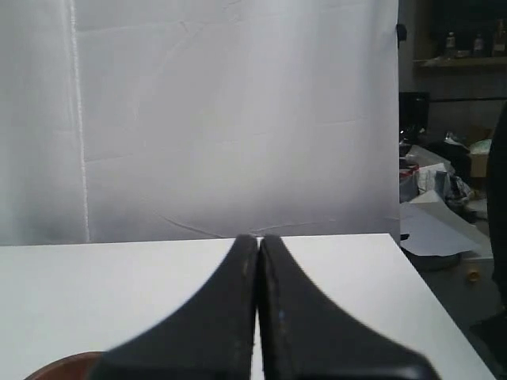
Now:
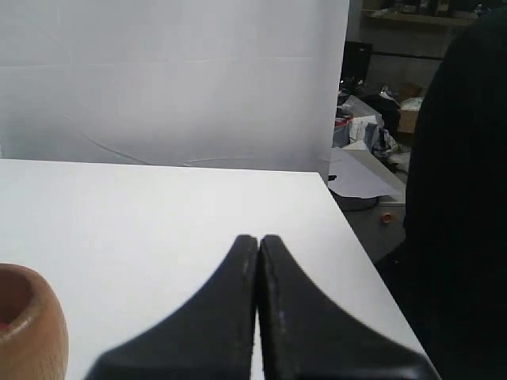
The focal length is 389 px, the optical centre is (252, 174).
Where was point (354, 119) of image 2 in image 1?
[421, 169]
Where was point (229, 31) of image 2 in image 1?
[284, 106]
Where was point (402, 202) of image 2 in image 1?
[487, 256]
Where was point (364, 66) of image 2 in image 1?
[423, 114]
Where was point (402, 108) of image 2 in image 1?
[472, 152]
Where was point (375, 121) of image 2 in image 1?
[444, 169]
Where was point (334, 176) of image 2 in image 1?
[407, 235]
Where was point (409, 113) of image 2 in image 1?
[479, 157]
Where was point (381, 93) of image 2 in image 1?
[446, 139]
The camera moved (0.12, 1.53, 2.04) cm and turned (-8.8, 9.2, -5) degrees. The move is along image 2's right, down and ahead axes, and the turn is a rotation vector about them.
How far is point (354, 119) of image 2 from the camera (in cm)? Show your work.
Same point in image 1: (421, 169)
Lens distortion: small
Corrected for the turn = (421, 169) rotated by (8.8, -9.2, 5) degrees = (355, 122)
Shift in y = 122 - 119 = 3 px, too small to triangulate
Depth by eye ≈ 255.9 cm
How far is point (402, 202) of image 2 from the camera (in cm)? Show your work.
Same point in image 1: (487, 256)
Lens distortion: small
Corrected for the turn = (487, 256) rotated by (8.8, -9.2, 5) degrees = (400, 207)
Shift in y = 207 - 202 = 5 px, too small to triangulate
Depth by eye ≈ 101.1 cm
